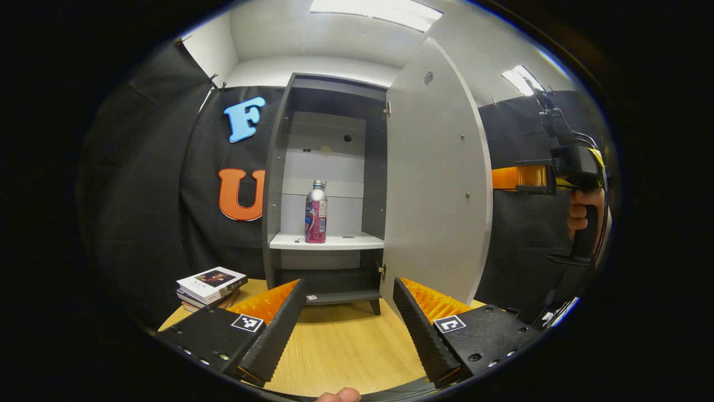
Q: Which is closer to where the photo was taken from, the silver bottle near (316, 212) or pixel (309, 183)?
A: the silver bottle near (316, 212)
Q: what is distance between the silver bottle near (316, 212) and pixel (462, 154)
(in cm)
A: 38.3 centimetres
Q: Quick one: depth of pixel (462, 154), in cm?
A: 25.0 centimetres
